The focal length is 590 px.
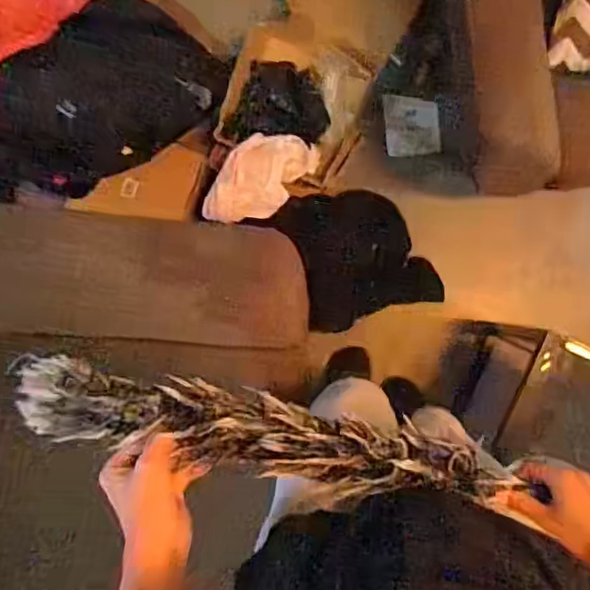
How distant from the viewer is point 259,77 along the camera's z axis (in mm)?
1402

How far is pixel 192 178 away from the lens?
1428 millimetres

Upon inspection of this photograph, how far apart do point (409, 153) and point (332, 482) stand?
1093 millimetres

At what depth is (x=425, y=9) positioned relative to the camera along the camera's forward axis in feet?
4.448

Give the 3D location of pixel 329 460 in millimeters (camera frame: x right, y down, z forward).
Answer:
(38, 161, 574)

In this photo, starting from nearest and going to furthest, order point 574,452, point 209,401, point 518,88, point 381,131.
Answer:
point 209,401
point 574,452
point 518,88
point 381,131

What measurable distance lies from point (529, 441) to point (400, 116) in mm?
878

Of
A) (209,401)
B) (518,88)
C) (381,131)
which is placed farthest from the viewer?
(381,131)

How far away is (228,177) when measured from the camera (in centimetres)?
128.0

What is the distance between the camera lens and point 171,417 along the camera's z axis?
0.558m

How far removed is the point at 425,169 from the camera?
1.497m

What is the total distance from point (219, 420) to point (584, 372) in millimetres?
637

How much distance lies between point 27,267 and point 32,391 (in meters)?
0.610

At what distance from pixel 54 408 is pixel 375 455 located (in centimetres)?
28.6

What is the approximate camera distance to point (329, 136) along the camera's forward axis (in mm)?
1299

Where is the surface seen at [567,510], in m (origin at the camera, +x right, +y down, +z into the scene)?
(0.282, 0.222, 0.564)

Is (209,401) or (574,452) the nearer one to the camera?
(209,401)

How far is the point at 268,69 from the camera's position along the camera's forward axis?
1360 millimetres

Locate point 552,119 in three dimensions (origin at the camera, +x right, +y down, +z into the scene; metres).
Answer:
(0.461, -0.311, 0.983)

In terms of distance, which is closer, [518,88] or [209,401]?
[209,401]

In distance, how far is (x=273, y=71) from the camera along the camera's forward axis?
1358 millimetres

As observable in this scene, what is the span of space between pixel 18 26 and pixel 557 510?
1.482 meters

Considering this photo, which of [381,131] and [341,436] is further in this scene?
[381,131]
